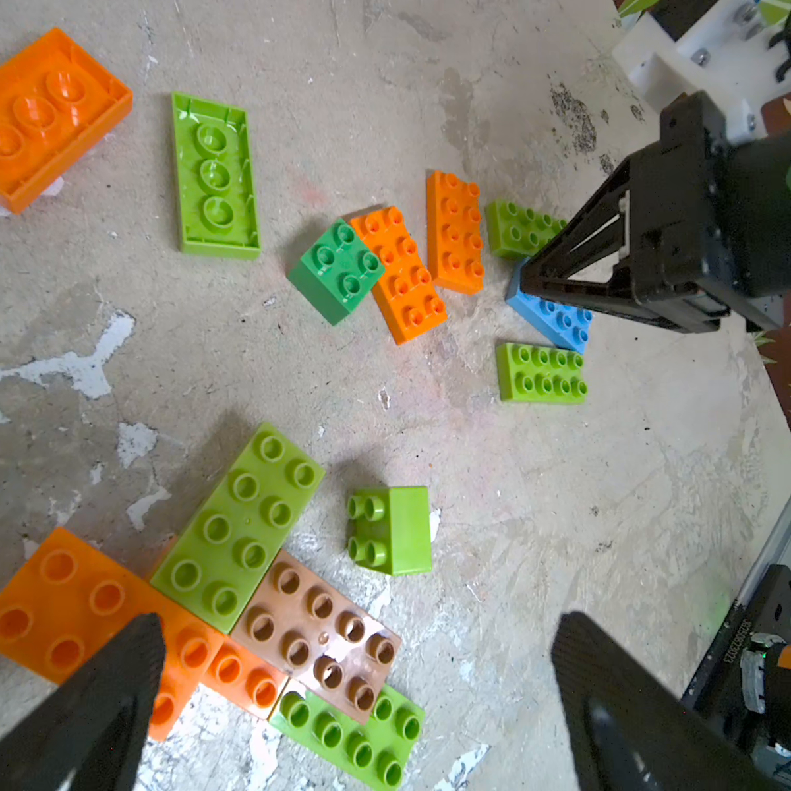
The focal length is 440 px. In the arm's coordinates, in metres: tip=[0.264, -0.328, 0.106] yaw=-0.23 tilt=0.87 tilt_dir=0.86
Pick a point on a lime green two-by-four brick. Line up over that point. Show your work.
Lime green two-by-four brick: pixel (242, 527)
Where the gripper would land: (265, 591)
Gap right in the picture ~ -0.010 m
Gap up in the picture ~ 0.020 m
Picture right, in the arm's axes = (cos(yaw), sin(yaw)) = (cos(-0.23), sin(-0.23)) = (0.974, -0.228)
Picture up, in the arm's axes = (-sin(yaw), cos(yaw)) = (0.228, 0.974)
Move = gap right * picture right + gap up * picture up = -0.010 * (0.974, -0.228) + 0.020 * (0.228, 0.974) = (-0.005, 0.022) m
New position = tip + move = (0.264, -0.328) + (-0.005, 0.022) = (0.259, -0.306) m
Distance to move = sqrt((-0.005)**2 + 0.022**2) = 0.023 m
Lined up before moving (within 0.02 m)? 0.023 >= 0.02, so no
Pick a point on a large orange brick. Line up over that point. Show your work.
Large orange brick: pixel (68, 604)
Where the gripper would land: (265, 591)
Gap right in the picture ~ -0.060 m
Gap up in the picture ~ 0.000 m
Picture right, in the arm's axes = (cos(yaw), sin(yaw)) = (cos(-0.23), sin(-0.23)) = (0.974, -0.228)
Picture up, in the arm's axes = (-sin(yaw), cos(yaw)) = (0.228, 0.974)
Move = gap right * picture right + gap up * picture up = -0.060 * (0.974, -0.228) + 0.000 * (0.228, 0.974) = (-0.058, 0.014) m
New position = tip + move = (0.264, -0.328) + (-0.058, 0.014) = (0.206, -0.314) m
Distance to move = sqrt((-0.058)**2 + 0.014**2) = 0.060 m
Lined up before moving (within 0.02 m)? 0.060 >= 0.02, so no
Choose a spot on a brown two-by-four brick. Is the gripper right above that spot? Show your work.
Brown two-by-four brick: pixel (315, 634)
Where the gripper would land: (265, 591)
Gap right in the picture ~ 0.020 m
Gap up in the picture ~ -0.016 m
Picture right, in the arm's axes = (cos(yaw), sin(yaw)) = (cos(-0.23), sin(-0.23)) = (0.974, -0.228)
Picture up, in the arm's axes = (-sin(yaw), cos(yaw)) = (0.228, 0.974)
Move = gap right * picture right + gap up * picture up = 0.020 * (0.974, -0.228) + (-0.016) * (0.228, 0.974) = (0.016, -0.020) m
New position = tip + move = (0.264, -0.328) + (0.016, -0.020) = (0.280, -0.348) m
Distance to move = sqrt(0.016**2 + (-0.020)**2) = 0.026 m
Lined up (within 0.02 m)? 0.026 >= 0.02, so no
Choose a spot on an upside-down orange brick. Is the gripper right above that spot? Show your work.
Upside-down orange brick: pixel (23, 119)
Where the gripper would land: (265, 591)
Gap right in the picture ~ -0.096 m
Gap up in the picture ~ 0.150 m
Picture right, in the arm's axes = (cos(yaw), sin(yaw)) = (cos(-0.23), sin(-0.23)) = (0.974, -0.228)
Picture up, in the arm's axes = (-sin(yaw), cos(yaw)) = (0.228, 0.974)
Move = gap right * picture right + gap up * picture up = -0.096 * (0.974, -0.228) + 0.150 * (0.228, 0.974) = (-0.059, 0.168) m
New position = tip + move = (0.264, -0.328) + (-0.059, 0.168) = (0.205, -0.160) m
Distance to move = sqrt((-0.059)**2 + 0.168**2) = 0.178 m
Lined up (within 0.02 m)? 0.178 >= 0.02, so no
